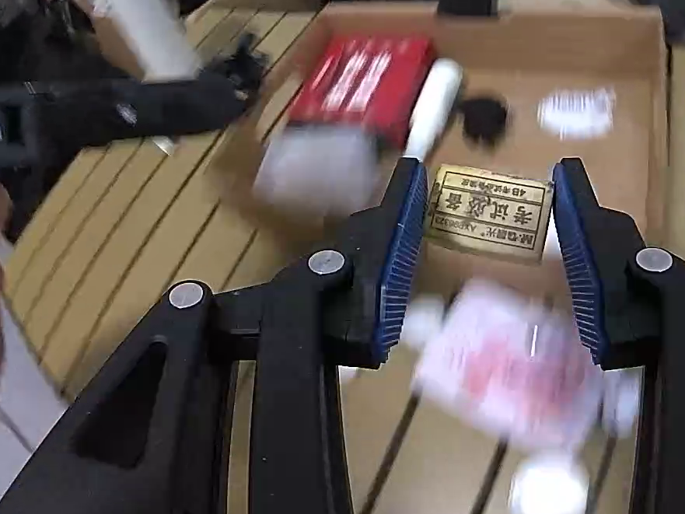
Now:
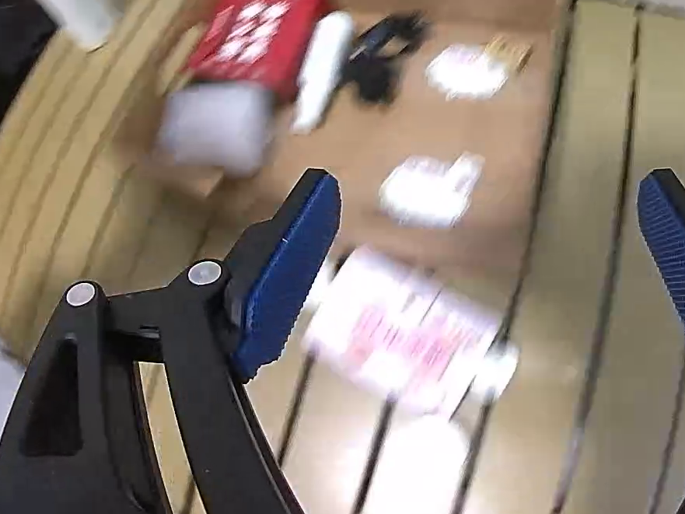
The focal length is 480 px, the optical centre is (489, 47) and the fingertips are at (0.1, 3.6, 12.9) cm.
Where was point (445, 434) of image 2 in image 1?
[567, 475]
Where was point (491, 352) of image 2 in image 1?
[617, 381]
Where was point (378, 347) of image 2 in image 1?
[493, 383]
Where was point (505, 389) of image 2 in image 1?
[631, 419]
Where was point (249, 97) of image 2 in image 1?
[354, 141]
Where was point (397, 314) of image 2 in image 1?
[515, 347]
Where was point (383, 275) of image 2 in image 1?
[500, 307]
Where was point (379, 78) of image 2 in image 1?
[486, 123]
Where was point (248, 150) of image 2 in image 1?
[356, 189]
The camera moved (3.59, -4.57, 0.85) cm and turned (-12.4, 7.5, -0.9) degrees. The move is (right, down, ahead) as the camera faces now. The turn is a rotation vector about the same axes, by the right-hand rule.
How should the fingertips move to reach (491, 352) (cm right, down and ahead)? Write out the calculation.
Same point in image 1: (617, 381)
Lens distortion: too large to triangulate
Depth ~ 24.0 cm
Right of the camera ~ 0.1 cm
Down from the camera ~ 17.9 cm
Offset = (right, down, depth) - fingertips = (0.1, 17.9, 24.0) - (0.1, 3.6, 12.9) = (0.0, 14.3, 11.1) cm
Would closing now pinch that exact spot? no
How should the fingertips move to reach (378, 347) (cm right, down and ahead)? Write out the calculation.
Same point in image 1: (493, 383)
Lens distortion: significant, but it mostly cancels in the depth
Without the rotation = (493, 383) rotated by (12.4, -7.5, 0.9) degrees = (429, 248)
Parallax in y = 248 - 347 = -99 px
Pixels from centre = 248 - 47 = 201 px
Depth = (focal length * move down - pixels from centre * move ahead) / parallax = (480 * (-4.57) - 201 * 0.85) / (-99) = (-2193.6 - 170.85) / (-99) = -2364.45 / (-99) = 23.9 cm
Right of the camera ~ -6.6 cm
Down from the camera ~ 17.8 cm
Offset = (right, down, depth) - fingertips = (-6.6, 17.8, 23.9) - (0.1, 3.6, 12.9) = (-6.7, 14.2, 11.0) cm
Would closing now pinch that exact spot? no
